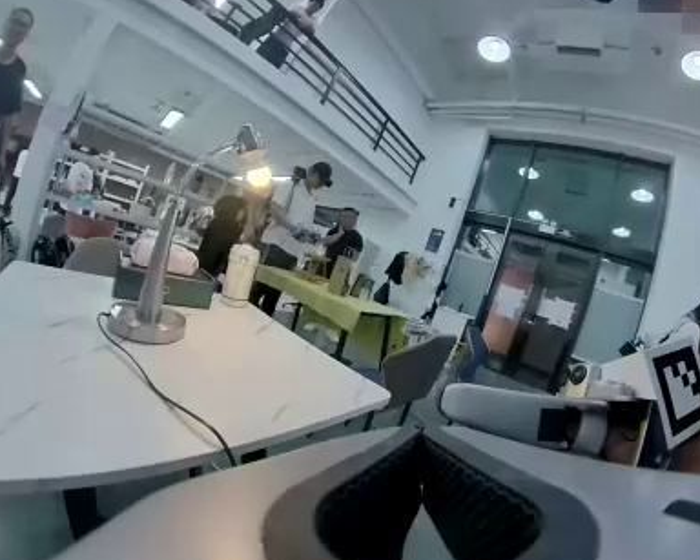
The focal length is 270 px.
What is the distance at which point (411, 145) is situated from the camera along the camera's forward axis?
16.825ft

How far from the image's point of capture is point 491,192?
470.2cm

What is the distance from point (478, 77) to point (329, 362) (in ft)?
20.63

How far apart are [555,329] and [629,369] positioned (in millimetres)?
4697

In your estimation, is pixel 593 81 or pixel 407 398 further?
pixel 593 81

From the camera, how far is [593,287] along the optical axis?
10.747 feet

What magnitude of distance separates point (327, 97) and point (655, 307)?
573.9 centimetres

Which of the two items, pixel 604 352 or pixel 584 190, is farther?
pixel 584 190

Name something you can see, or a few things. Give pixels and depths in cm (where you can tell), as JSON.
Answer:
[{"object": "white table", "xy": [53, 394]}, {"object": "grey chair", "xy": [414, 367], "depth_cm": 111.5}]

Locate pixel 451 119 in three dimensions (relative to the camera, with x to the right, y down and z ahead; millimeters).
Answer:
(2007, -3489, 5201)

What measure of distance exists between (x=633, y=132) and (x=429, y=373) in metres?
5.38

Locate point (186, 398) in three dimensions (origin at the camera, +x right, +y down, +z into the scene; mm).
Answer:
(-223, 152, 341)

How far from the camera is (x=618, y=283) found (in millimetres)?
3023

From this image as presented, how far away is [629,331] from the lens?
9.178 feet

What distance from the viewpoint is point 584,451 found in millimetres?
112

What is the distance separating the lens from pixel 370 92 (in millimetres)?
4178

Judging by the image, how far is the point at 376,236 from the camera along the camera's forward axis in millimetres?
5922

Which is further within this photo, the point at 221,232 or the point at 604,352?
the point at 604,352
